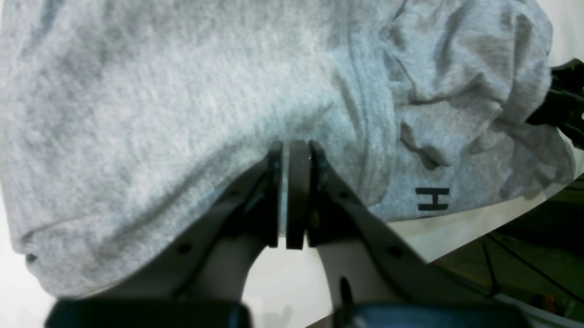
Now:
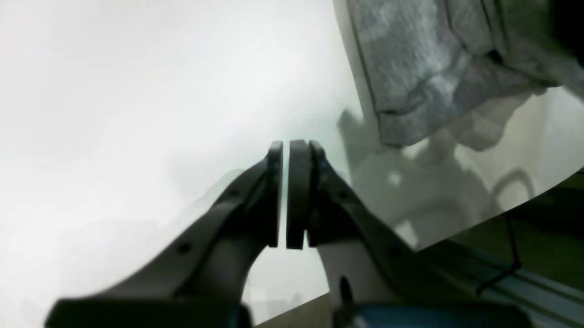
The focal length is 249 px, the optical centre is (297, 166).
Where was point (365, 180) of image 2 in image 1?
hidden
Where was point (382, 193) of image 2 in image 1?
hidden
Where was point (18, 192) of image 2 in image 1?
out of view
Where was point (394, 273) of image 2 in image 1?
on the gripper
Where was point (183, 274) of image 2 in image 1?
on the gripper
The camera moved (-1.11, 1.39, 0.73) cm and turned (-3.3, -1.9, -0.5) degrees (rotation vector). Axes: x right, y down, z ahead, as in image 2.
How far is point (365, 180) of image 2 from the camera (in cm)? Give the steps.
In image 1: hidden, so can't triangulate
Depth by eye ~ 18.0 cm
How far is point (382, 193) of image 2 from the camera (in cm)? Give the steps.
In image 1: hidden, so can't triangulate
Depth by eye ~ 18.6 cm
